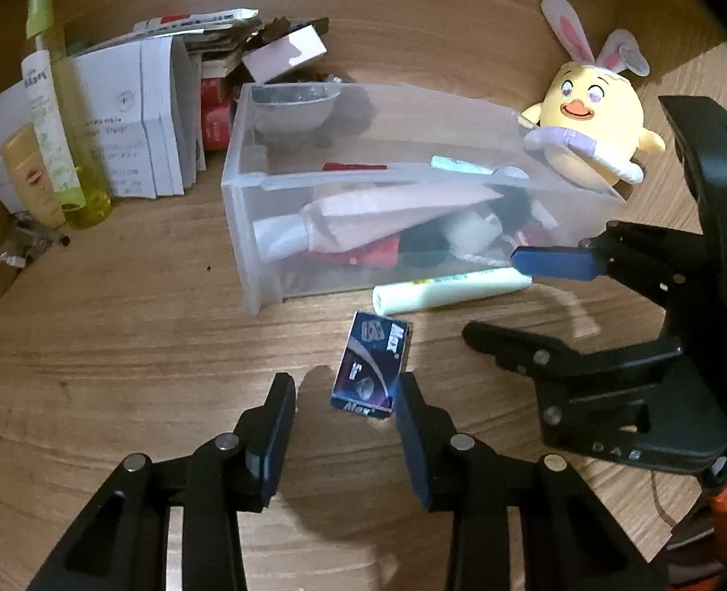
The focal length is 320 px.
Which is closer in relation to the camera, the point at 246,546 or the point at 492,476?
the point at 492,476

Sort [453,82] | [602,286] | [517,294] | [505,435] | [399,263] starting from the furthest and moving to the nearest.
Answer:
[453,82] > [602,286] > [517,294] > [399,263] > [505,435]

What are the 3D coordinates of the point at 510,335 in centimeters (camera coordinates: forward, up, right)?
(13.1, -1.7, 6.6)

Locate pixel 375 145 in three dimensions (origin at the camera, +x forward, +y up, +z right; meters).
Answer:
(0.261, 0.134, 0.012)

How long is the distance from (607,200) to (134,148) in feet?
1.11

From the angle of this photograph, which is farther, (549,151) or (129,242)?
(549,151)

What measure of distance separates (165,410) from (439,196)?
15.5cm

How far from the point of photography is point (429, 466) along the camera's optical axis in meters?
0.07

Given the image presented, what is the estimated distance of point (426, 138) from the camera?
266 mm

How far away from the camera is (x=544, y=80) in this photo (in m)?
0.33

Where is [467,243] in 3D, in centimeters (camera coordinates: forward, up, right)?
(16.1, 2.8, 5.5)

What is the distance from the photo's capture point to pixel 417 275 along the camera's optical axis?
0.578 feet

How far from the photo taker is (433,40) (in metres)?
0.28

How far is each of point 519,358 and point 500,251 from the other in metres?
0.07

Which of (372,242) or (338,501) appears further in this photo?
(372,242)

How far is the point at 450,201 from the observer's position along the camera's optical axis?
0.434 feet

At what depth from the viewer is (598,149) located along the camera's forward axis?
0.832 ft

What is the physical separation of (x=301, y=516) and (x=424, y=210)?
13.6 centimetres

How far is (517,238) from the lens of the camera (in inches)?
6.63

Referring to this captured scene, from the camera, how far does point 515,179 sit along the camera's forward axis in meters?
0.13

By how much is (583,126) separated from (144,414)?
47.1 centimetres

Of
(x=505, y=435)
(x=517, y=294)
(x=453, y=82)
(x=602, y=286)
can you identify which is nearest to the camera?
(x=505, y=435)

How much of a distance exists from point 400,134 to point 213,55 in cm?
17.9
